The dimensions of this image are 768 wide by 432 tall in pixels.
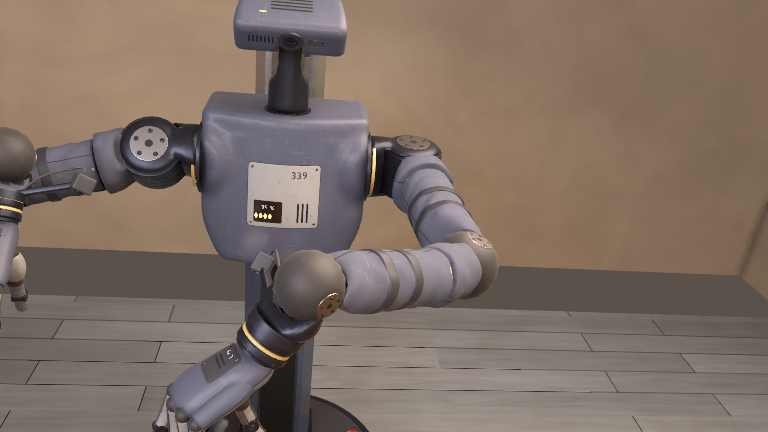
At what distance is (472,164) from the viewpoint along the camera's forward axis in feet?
9.520

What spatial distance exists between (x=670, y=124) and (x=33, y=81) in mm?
2662

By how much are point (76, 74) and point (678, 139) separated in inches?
100.76

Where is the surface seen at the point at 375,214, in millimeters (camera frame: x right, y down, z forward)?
(-38, -7, 2959)

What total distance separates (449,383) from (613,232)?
4.236 feet

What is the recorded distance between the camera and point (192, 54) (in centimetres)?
258.0

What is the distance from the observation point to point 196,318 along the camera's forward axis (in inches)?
98.65

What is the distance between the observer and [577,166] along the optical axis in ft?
9.703

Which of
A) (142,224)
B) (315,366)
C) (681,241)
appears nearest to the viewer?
(315,366)

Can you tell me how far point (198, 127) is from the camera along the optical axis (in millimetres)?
1125

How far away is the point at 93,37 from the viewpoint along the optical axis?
2.516m

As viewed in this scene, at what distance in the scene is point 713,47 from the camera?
2782 mm

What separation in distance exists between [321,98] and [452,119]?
62.42 inches

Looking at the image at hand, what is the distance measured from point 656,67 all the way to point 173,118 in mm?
2033

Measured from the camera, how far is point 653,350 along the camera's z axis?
2625 mm

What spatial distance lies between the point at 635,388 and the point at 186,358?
1610mm

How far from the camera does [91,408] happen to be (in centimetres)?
202.5

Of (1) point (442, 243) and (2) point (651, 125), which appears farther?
(2) point (651, 125)

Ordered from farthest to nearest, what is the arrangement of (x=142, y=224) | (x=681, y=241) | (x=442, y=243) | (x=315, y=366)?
(x=681, y=241) → (x=142, y=224) → (x=315, y=366) → (x=442, y=243)

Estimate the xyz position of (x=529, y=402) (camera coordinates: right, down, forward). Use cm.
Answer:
(50.0, 64.1, 226.1)

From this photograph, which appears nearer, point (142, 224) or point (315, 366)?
point (315, 366)

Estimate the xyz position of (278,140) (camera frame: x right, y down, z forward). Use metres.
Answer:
(-0.178, -0.128, 1.111)

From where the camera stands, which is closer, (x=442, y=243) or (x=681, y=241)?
(x=442, y=243)
